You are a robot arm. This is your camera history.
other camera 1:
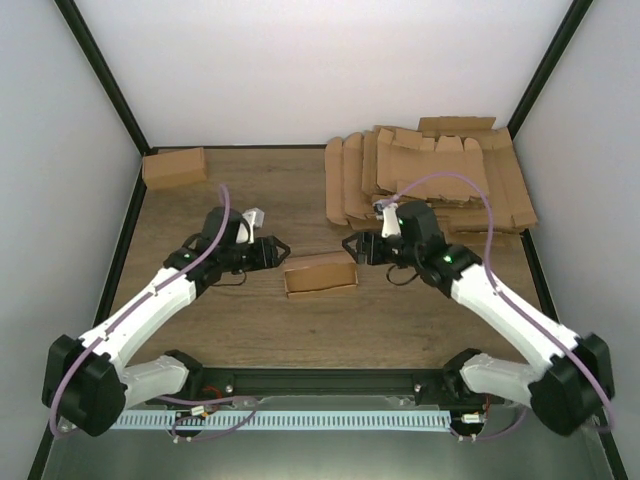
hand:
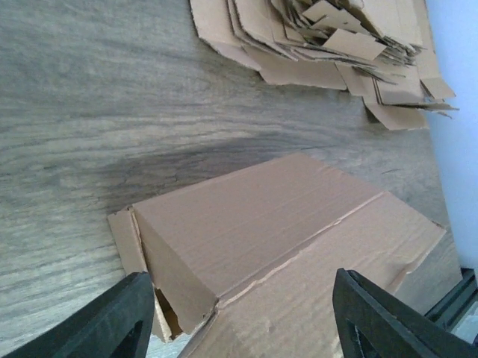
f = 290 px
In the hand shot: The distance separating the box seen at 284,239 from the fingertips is 82 millimeters.
